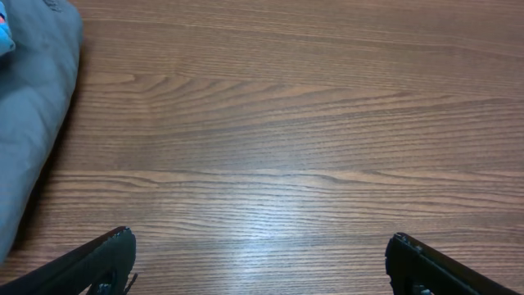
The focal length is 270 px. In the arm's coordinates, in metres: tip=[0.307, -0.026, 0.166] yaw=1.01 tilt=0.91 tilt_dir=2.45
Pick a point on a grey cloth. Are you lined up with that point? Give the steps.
Grey cloth: at (33, 106)
Spot straight below the gripper: (230, 262)
Gap right in the picture ≈ -0.178 m
Gap up in the picture ≈ 0.116 m
Picture right, in the arm's axes = (cos(yaw), sin(yaw)) = (cos(1.01), sin(1.01)) = (0.532, 0.847)
Picture up, in the arm's axes = (-sin(yaw), cos(yaw)) = (-0.847, 0.532)
Move = gap right · picture right + gap up · picture up = -0.178 · (0.532, 0.847) + 0.116 · (-0.847, 0.532) = (-0.193, -0.089) m
Goal = tip + move = (0.307, -0.026) + (-0.193, -0.089) = (0.114, -0.115) m
Length of the move = √((-0.193)² + (-0.089)²) = 0.213 m
Lined up (within 0.02 m)? 0.213 ≥ 0.02, so no
